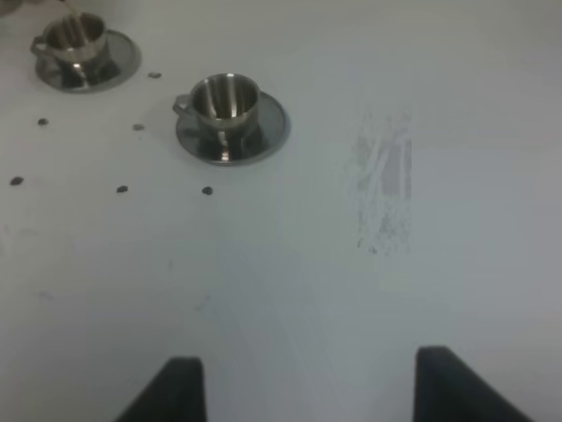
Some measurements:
Prompt: Camera distance of the spot at pixel x=81, y=357?
Response: 40 cm.

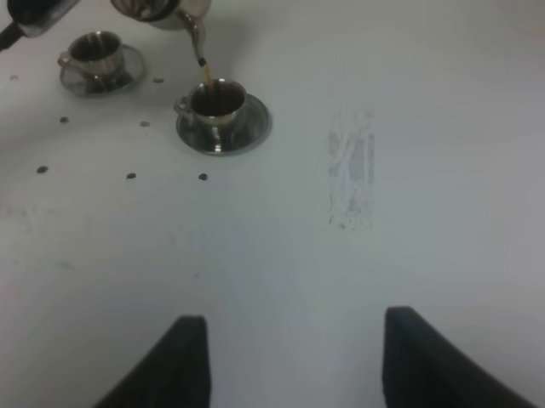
Prompt: Camera distance of the spot at pixel x=230, y=121?
Response: 50 cm.

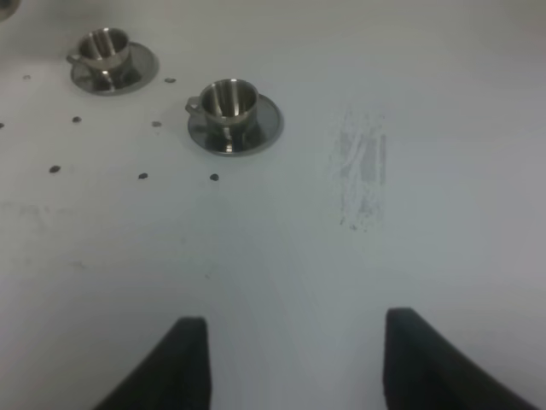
Prompt: Camera distance of the spot at pixel x=162, y=107?
Response: 57 cm.

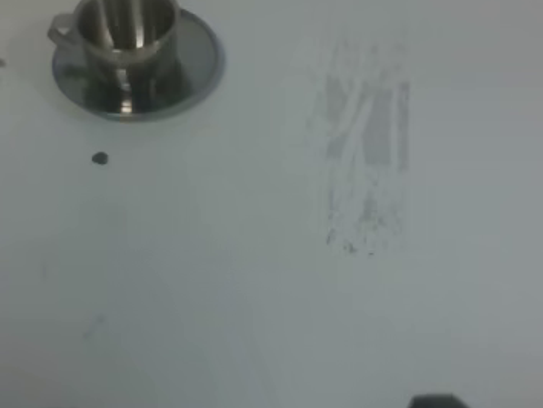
Prompt: Camera distance of the spot at pixel x=16, y=125?
Response: 50 cm.

